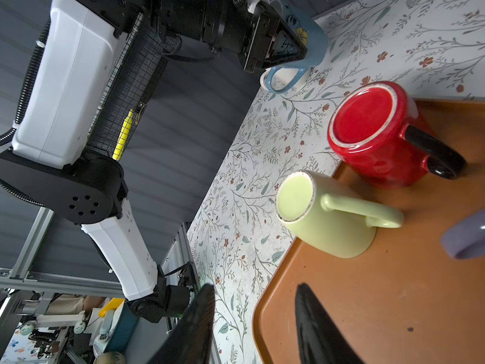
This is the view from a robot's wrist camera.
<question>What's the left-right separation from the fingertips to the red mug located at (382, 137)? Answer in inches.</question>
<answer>4.6 inches right</answer>
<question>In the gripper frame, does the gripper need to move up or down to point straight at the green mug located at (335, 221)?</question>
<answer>Down</answer>
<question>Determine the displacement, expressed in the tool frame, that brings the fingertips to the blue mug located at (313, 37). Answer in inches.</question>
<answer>3.8 inches right; 5.1 inches up; 12.7 inches forward</answer>
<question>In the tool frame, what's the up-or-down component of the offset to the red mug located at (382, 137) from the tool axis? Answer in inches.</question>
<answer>1.4 inches up</answer>
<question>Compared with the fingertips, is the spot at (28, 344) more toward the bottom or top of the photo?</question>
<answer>Bottom</answer>
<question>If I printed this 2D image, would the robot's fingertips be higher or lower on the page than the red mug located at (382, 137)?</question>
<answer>Lower</answer>
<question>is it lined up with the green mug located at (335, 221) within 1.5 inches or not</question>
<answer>No</answer>
